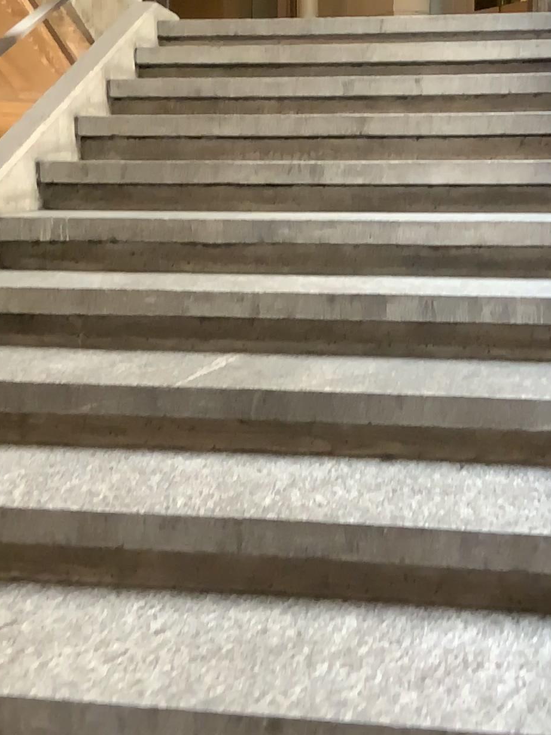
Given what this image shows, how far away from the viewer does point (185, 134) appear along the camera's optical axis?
327 cm

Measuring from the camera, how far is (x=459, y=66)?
3.54 m

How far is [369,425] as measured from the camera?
6.46 ft

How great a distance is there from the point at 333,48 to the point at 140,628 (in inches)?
110

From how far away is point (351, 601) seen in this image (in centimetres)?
165

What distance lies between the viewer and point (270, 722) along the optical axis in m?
1.36

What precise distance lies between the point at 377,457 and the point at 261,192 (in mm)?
1262

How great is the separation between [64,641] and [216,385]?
63 centimetres

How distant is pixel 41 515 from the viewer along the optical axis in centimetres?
174

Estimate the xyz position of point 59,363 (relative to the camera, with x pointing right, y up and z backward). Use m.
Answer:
(-0.47, 0.01, -2.12)

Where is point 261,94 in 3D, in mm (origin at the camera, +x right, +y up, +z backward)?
(-55, 1024, -3505)

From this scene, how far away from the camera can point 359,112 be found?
3.32 metres

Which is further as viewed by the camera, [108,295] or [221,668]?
[108,295]

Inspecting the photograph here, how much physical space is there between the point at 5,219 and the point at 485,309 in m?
1.39

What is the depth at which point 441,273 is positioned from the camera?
2379 millimetres

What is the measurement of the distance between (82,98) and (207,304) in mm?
1414

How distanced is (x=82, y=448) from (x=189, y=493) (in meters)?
0.34

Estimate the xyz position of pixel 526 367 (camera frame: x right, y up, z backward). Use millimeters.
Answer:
(542, -1, -2048)

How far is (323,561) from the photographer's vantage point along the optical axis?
1.64 metres
